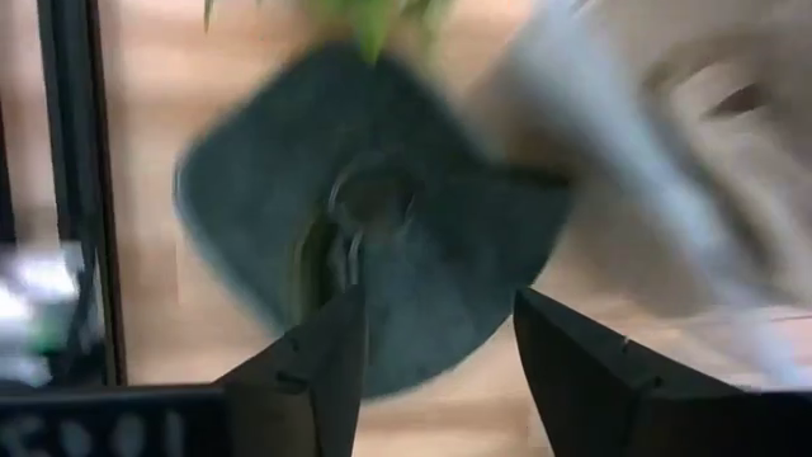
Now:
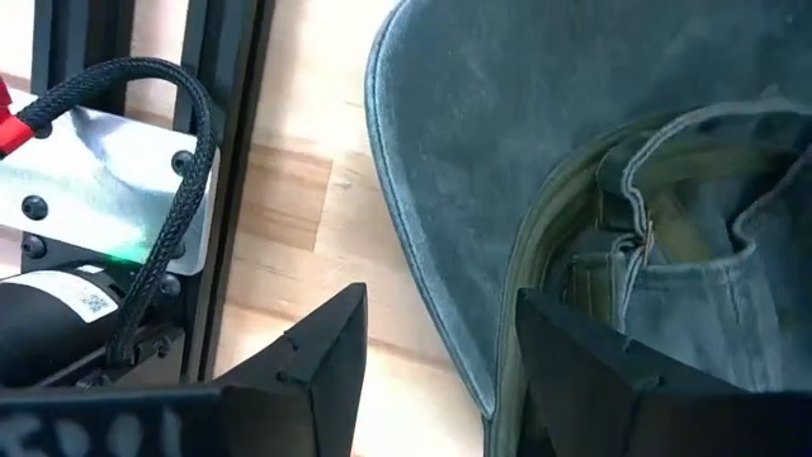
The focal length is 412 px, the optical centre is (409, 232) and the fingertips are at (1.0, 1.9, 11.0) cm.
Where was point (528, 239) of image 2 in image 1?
[292, 255]
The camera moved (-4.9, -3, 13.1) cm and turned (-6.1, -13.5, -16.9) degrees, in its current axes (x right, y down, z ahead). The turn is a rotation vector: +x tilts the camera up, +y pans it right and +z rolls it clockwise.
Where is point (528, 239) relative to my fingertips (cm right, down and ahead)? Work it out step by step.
Same point in image 1: (292, 255)
Lens distortion: small
Corrected for the turn = (292, 255) rotated by (6.1, 13.5, 16.9) degrees = (395, 192)
Shift in x = 395 − 528 = -133 px
Pixels from centre = 395 − 409 = -14 px
Depth = (focal length × move right − pixels from centre × move ahead) / shift = (412 × (-4.9) − (-14) × 13.1) / (-133) = (-2018.8 − (-183.4)) / (-133) = -1835.4 / (-133) = 13.8 cm
Right of the camera = (x − centre x) × depth / focal length = (528 − 409) × 13.8 / 412 = 4.0 cm
Down from the camera = (y − centre y) × depth / focal length = (239 − 232) × 13.8 / 412 = 0.2 cm
Offset = (right, down, depth) − fingertips = (4.0, 0.2, 13.8) − (1.0, 1.9, 11.0) = (3.0, -1.7, 2.8) cm
Between the fingers? no
